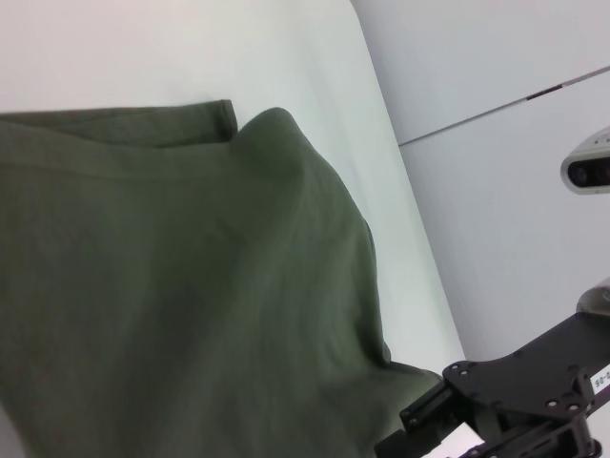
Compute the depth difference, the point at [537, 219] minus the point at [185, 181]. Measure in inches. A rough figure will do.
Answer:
16
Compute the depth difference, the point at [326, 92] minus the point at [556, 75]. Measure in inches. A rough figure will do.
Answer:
-4
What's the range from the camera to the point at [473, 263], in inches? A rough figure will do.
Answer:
29
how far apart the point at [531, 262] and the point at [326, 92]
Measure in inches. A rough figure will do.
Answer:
14
